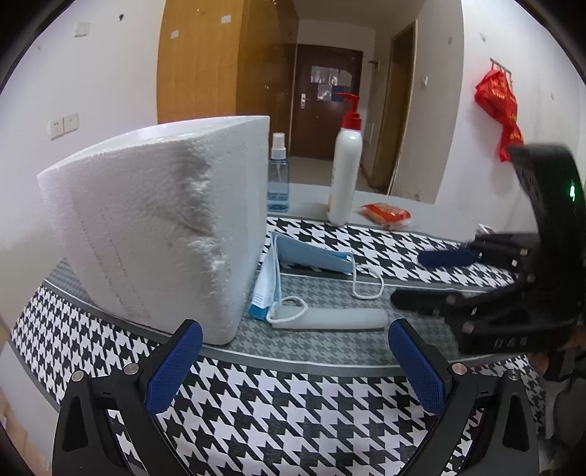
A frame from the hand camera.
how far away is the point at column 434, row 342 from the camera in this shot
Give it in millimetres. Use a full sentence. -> The point at column 434, row 342 has a depth from the camera of 183 mm.
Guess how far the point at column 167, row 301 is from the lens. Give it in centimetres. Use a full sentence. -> In camera coordinates, the point at column 167, row 301 has a depth of 14.1 cm.
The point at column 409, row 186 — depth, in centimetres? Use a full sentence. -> The point at column 409, row 186 is at a depth of 156.6 cm.
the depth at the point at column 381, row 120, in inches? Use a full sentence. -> The estimated depth of the point at column 381, row 120 from the camera is 87.7 in.
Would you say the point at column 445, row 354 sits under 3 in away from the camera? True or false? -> False.
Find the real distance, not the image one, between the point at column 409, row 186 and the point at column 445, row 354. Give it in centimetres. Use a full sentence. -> The estimated distance from the point at column 445, row 354 to the point at column 409, row 186 is 171.1 cm.
